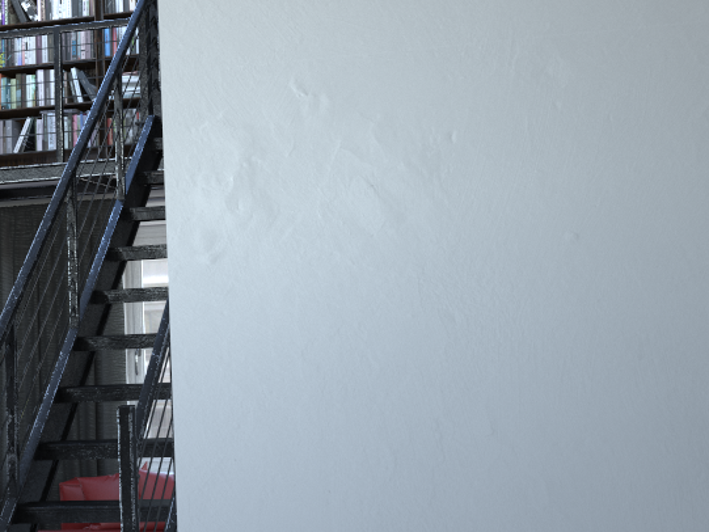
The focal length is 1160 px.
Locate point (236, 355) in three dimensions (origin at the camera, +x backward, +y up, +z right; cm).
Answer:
(-274, -21, -28)

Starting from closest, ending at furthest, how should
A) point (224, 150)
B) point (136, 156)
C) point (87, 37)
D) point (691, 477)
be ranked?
point (691, 477), point (224, 150), point (136, 156), point (87, 37)

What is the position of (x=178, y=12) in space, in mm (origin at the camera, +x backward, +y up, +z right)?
(-2783, 620, -429)

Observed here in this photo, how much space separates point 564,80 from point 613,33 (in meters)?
0.15

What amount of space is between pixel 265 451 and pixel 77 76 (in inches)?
206

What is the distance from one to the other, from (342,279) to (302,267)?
0.10 m

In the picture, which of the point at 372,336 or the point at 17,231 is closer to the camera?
the point at 372,336

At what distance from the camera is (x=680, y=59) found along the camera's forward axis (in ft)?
8.53

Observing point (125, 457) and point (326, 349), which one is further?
point (125, 457)

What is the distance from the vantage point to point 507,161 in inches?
104

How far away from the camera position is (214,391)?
274 cm

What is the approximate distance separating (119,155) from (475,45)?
8.44ft

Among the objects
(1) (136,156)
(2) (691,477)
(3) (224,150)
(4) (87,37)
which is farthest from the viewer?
(4) (87,37)

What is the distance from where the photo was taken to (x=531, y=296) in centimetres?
264

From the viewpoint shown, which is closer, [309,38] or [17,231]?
[309,38]

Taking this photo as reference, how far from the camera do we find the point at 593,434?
261cm

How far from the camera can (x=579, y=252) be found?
2623mm

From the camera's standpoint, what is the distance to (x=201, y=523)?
274 centimetres

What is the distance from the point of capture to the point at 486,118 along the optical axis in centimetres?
266

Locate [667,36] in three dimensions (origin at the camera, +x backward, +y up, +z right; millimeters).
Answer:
(-2605, 514, 699)

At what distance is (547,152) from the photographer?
264 centimetres

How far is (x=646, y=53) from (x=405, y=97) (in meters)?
0.55

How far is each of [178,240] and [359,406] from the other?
1.89 ft
